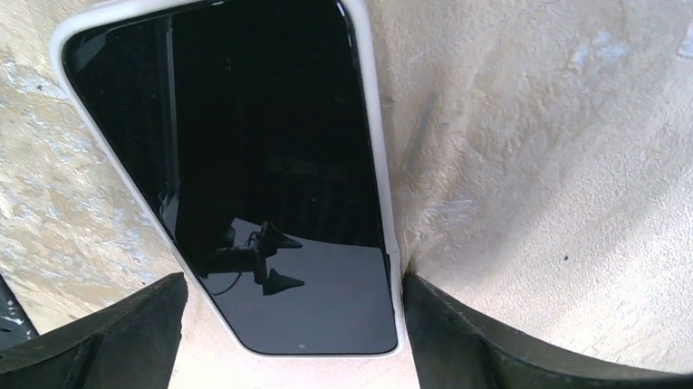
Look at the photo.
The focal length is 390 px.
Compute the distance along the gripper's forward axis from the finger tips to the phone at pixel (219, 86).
10 millimetres

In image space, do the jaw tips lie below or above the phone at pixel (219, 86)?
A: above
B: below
B

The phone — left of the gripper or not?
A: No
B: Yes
B

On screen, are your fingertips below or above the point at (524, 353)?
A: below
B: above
B

